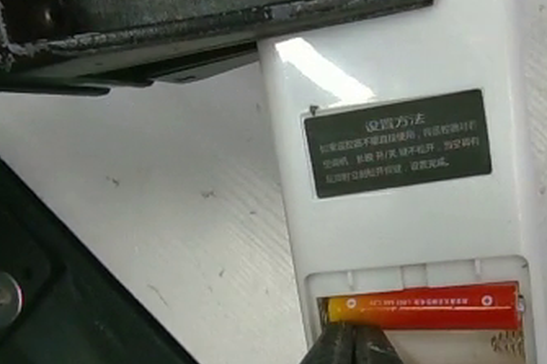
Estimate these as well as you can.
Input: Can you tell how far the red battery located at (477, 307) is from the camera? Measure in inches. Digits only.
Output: 5.2
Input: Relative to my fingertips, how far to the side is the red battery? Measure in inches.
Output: right: 1.0
